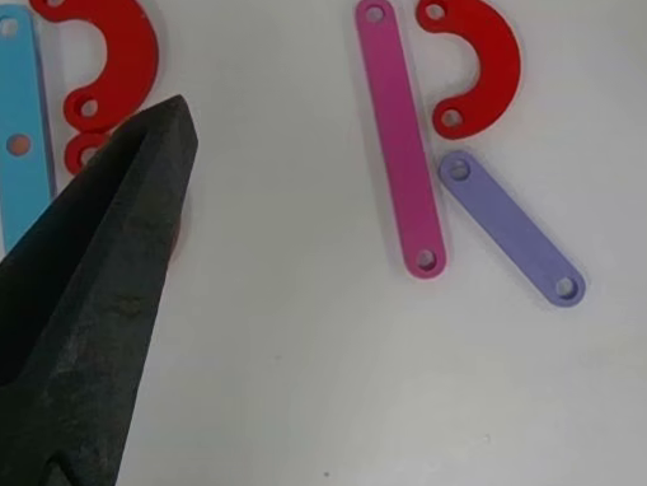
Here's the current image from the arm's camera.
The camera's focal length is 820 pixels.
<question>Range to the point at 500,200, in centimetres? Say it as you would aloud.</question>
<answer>Thirty-six centimetres.</answer>
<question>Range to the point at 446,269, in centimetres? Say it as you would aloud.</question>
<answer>Thirty-six centimetres.</answer>
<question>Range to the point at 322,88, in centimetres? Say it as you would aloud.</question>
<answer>Thirty-seven centimetres.</answer>
